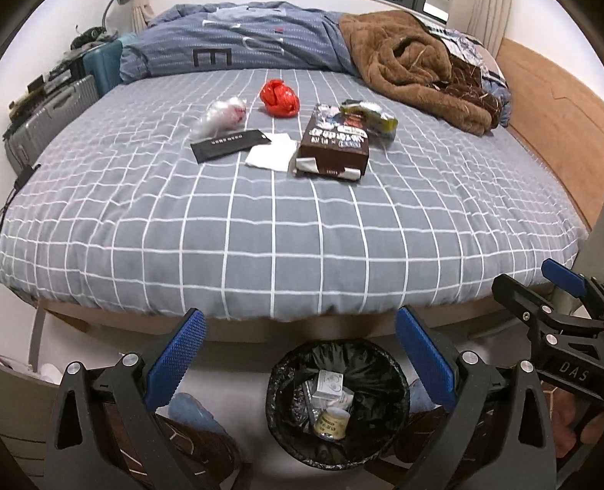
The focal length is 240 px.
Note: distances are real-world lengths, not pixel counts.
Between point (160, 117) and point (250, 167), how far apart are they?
308 millimetres

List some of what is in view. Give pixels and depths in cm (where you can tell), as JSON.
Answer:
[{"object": "red crumpled bag", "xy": [279, 97], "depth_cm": 37.8}, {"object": "white tissue", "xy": [272, 157], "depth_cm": 32.2}, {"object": "brown blanket", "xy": [417, 79], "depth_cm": 59.6}, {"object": "clear plastic wrapper", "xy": [221, 116]}, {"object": "black flat pack", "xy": [230, 145], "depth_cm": 32.7}, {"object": "wooden headboard", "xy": [563, 121]}]

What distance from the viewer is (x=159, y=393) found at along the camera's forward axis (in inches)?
2.35

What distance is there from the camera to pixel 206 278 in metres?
0.22

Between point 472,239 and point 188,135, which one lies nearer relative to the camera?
point 472,239

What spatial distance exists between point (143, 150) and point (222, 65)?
631mm

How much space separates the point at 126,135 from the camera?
35.2 cm

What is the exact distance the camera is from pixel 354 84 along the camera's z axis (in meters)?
0.69

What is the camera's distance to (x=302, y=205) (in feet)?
0.88

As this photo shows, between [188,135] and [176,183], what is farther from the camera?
[188,135]

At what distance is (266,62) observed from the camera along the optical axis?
0.69m

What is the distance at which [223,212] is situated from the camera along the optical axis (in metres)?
0.25

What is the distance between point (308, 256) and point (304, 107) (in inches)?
15.11

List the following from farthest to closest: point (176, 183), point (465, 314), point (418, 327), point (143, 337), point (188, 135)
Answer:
point (143, 337)
point (465, 314)
point (188, 135)
point (176, 183)
point (418, 327)

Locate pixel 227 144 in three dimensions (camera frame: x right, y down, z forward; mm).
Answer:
(-115, -156, 329)

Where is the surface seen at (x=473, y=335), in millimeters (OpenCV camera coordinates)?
(664, 348, 683)

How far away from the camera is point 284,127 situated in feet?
1.26

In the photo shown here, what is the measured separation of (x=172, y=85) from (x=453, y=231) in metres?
0.88
